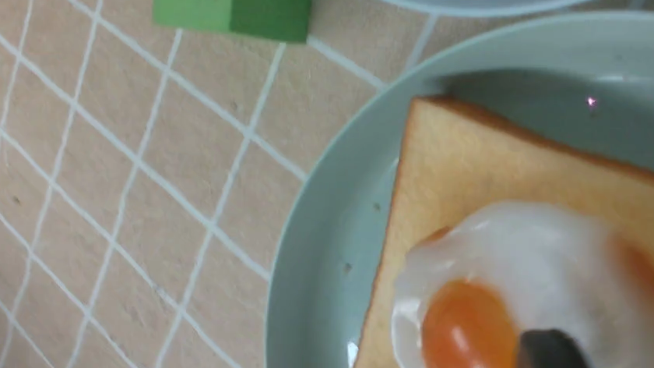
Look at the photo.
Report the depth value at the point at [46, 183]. roughly 32.6 centimetres
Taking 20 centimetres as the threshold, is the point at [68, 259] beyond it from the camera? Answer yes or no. yes
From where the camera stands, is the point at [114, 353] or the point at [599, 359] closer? the point at [599, 359]
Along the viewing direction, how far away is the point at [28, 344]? roughly 34.5 centimetres
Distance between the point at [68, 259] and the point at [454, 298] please roughly 22.2 centimetres
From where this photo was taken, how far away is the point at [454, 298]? roughly 15.1 centimetres
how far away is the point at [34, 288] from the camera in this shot roughly 33.9 centimetres
